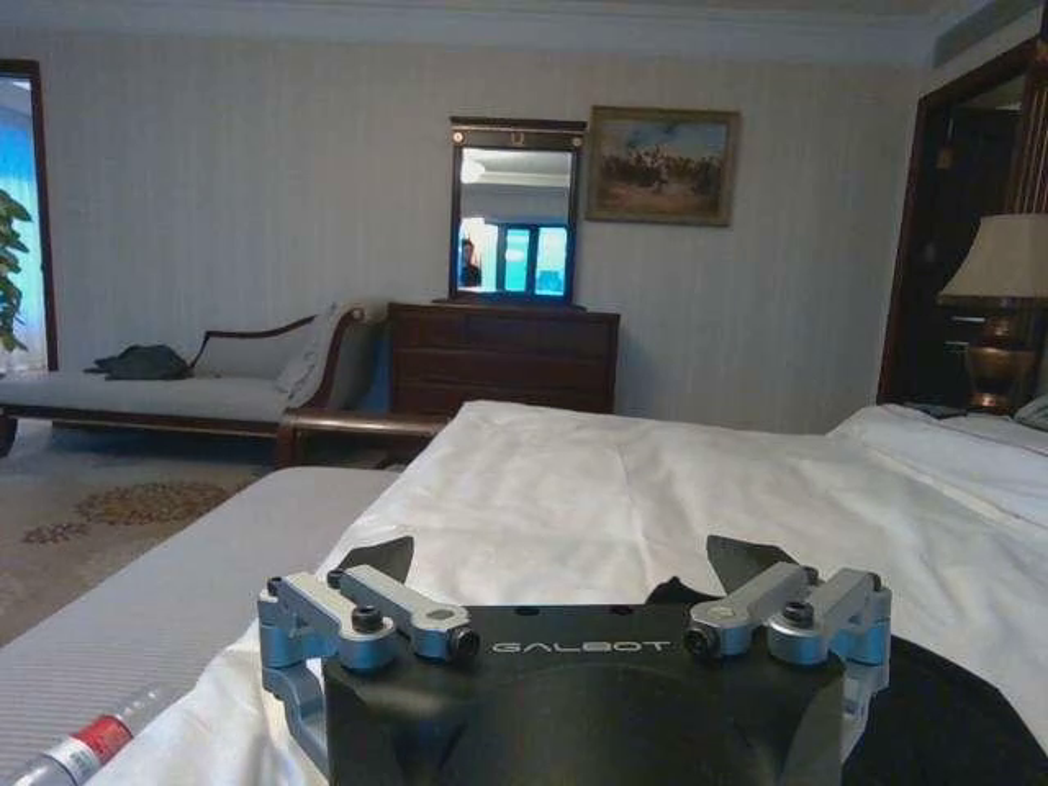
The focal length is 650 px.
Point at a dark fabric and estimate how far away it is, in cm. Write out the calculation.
Position in the image: (158, 361)
Edges: (95, 362), (185, 362)
Span in the image = 185 − 95 = 90 px
Physical span ≈ 47.7 cm
Distance from the camera = focal length × physical span / span in the image = 650 × 47.7 / 90 = 344.5 cm
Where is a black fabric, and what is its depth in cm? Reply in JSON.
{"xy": [944, 727], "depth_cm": 49.6}
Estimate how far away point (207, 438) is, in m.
3.742
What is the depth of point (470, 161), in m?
3.518
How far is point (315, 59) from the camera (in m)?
3.504
